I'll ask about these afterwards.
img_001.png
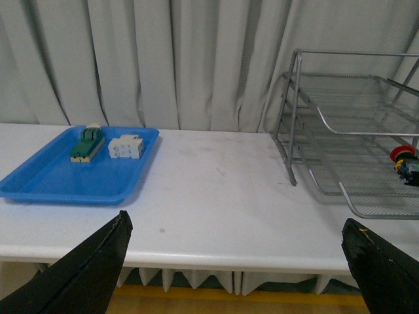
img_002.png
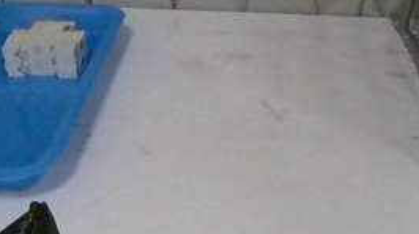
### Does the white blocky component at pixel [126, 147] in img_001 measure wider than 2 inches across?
Yes.

